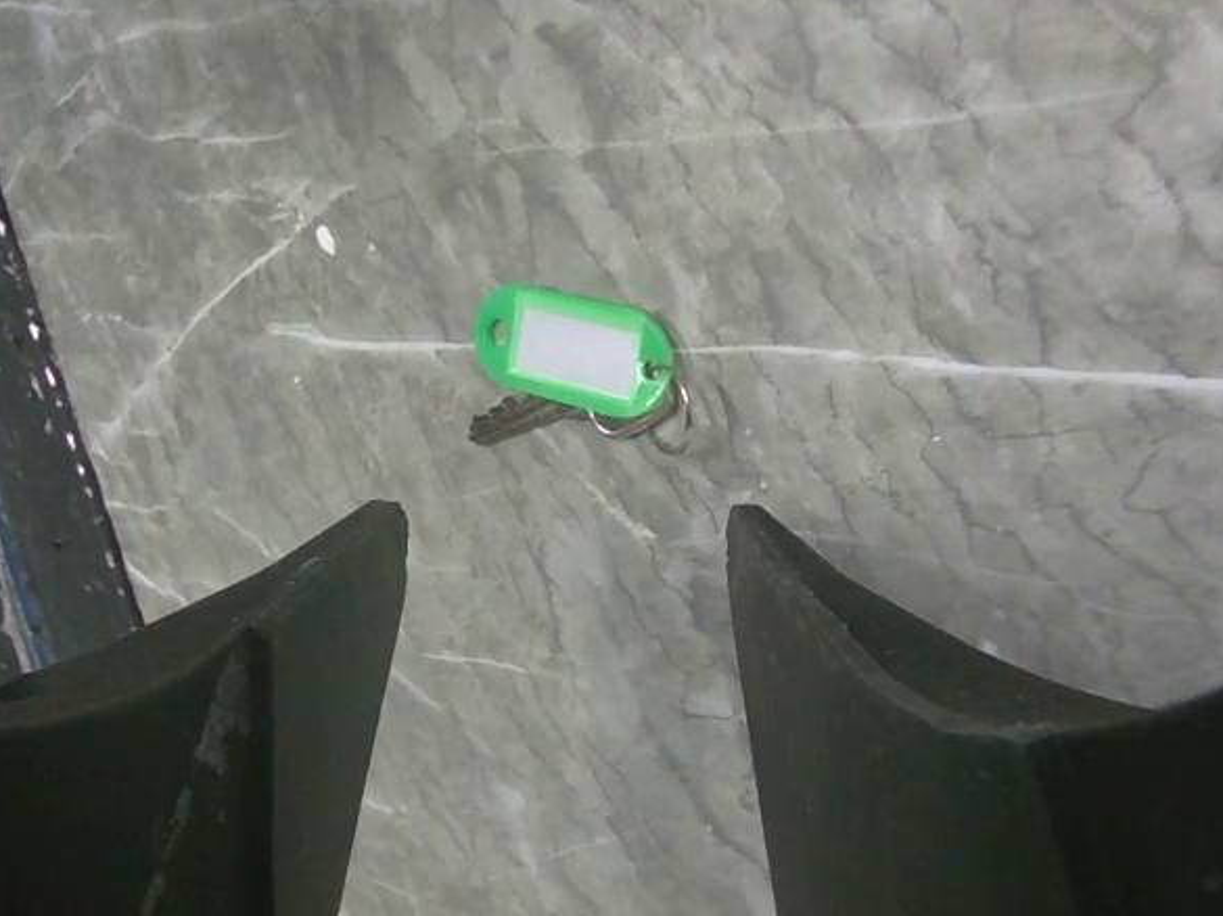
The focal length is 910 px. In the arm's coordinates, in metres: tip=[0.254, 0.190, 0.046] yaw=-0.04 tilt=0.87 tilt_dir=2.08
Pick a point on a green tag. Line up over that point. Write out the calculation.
Green tag: at (575, 350)
Going straight down, the gripper lands at: (671, 475)
Error right in the image: about -0.019 m
Error up in the image: about 0.024 m
Image right, in the arm's axes = (cos(yaw), sin(yaw)) = (cos(-0.04), sin(-0.04)) = (0.999, -0.040)
Image up, in the arm's axes = (-sin(yaw), cos(yaw)) = (0.040, 0.999)
Move = error right * image right + error up * image up = -0.019 * (0.999, -0.040) + 0.024 * (0.040, 0.999) = (-0.018, 0.025) m
Target = tip + move = (0.254, 0.190) + (-0.018, 0.025) = (0.236, 0.215) m
Length of the move = sqrt((-0.018)^2 + 0.025^2) = 0.031 m
Lined up before moving (within 0.02 m)? 0.031 >= 0.02, so no
